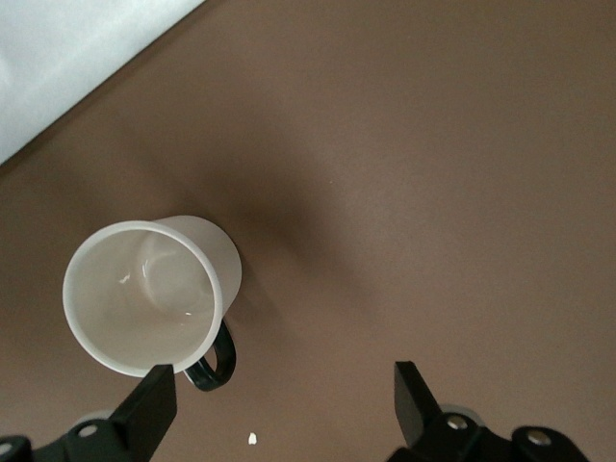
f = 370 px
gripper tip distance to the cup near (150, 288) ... 18.5 cm
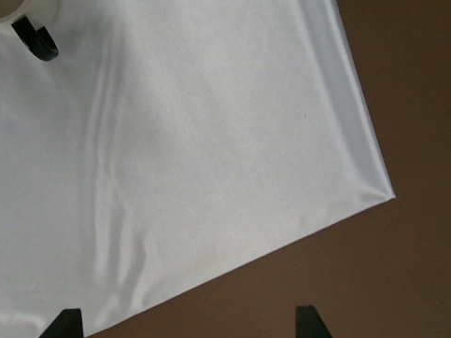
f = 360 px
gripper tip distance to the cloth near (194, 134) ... 29.8 cm
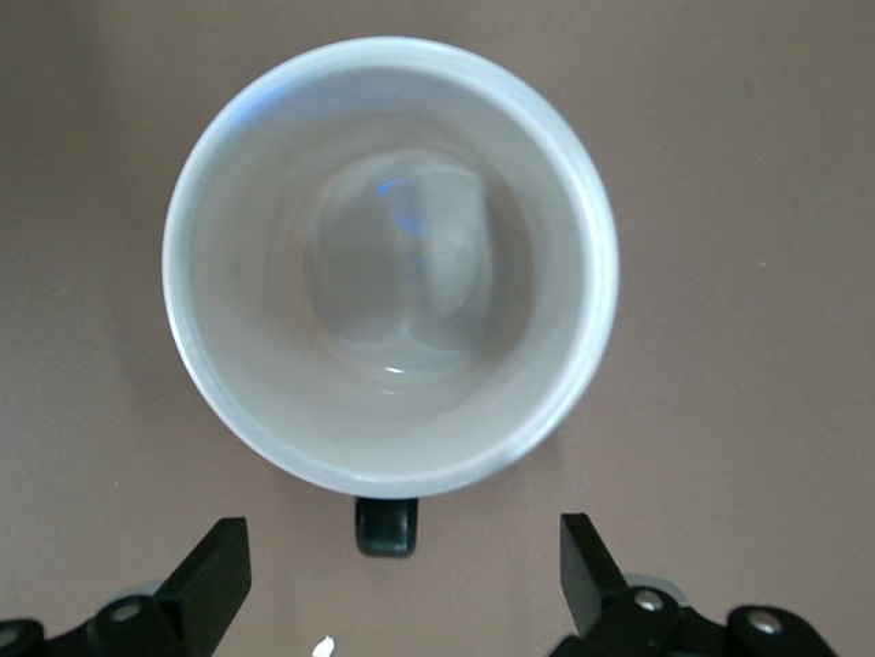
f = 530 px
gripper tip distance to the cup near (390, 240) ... 9.6 cm
